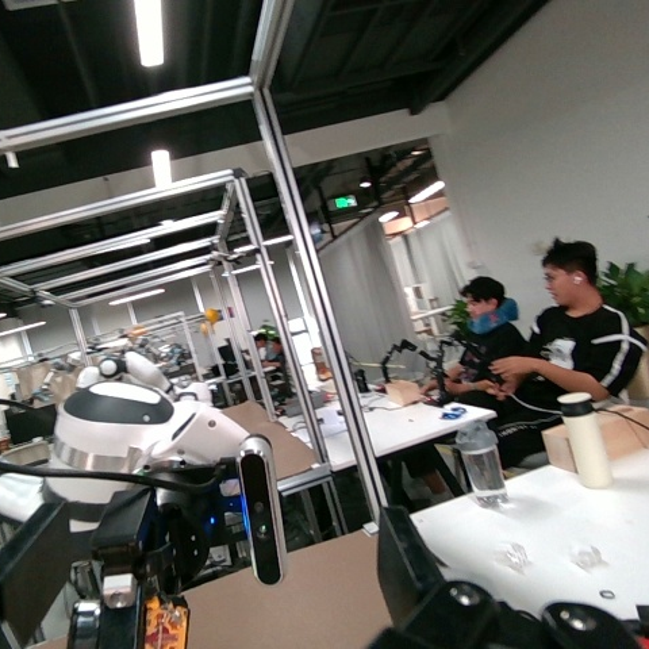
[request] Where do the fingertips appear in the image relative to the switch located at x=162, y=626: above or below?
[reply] Above
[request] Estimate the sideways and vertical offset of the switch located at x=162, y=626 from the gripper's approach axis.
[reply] Left 51 mm, then down 145 mm
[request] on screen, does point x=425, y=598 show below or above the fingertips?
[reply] Below
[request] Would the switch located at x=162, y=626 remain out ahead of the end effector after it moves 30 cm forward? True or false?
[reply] False
